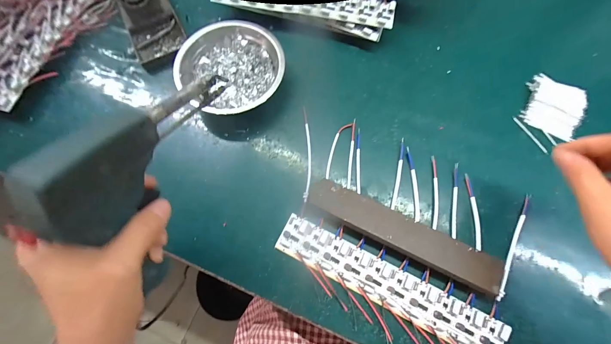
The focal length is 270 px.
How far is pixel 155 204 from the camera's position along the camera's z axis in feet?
0.69

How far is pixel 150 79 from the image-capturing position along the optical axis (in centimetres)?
36.4

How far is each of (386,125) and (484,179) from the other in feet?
0.42

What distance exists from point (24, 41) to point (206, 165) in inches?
11.75

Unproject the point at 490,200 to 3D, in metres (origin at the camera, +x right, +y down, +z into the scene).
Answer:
(0.210, 0.032, 0.307)

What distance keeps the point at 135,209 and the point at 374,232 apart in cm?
21.2

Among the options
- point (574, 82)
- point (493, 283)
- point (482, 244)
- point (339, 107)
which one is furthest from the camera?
point (574, 82)

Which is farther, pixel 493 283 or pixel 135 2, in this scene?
pixel 135 2

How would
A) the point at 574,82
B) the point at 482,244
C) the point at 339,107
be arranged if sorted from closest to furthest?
1. the point at 482,244
2. the point at 339,107
3. the point at 574,82

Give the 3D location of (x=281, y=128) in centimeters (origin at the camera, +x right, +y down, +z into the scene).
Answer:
(-3.0, -5.4, 33.8)

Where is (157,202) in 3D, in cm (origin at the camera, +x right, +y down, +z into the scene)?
(-11.7, 2.4, 21.4)

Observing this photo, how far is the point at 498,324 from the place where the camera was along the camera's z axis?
0.27m

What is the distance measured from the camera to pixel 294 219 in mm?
303

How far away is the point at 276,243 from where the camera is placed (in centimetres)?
29.6

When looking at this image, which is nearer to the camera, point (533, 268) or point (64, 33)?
point (533, 268)

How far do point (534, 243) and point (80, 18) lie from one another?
0.64 metres

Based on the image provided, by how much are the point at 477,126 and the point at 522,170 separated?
0.230ft

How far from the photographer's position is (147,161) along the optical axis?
199 mm

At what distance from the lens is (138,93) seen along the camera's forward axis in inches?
14.22

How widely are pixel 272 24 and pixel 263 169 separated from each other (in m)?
0.21

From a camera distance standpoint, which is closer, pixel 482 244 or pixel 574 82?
pixel 482 244

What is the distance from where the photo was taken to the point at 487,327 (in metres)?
0.27

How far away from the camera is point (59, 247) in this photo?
161 millimetres
